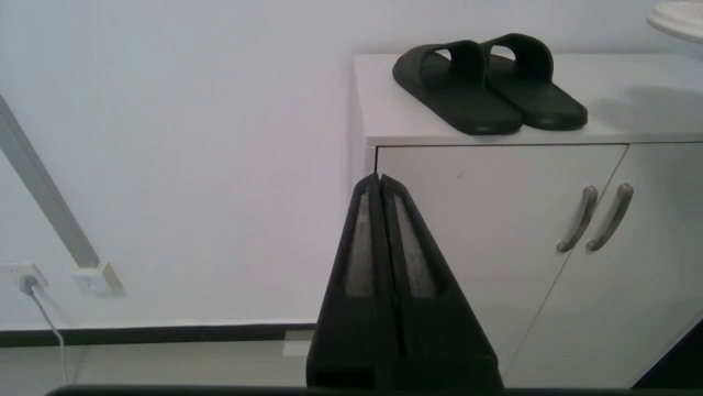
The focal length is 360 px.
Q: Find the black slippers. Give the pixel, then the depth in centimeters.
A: (490, 80), 32.3 centimetres
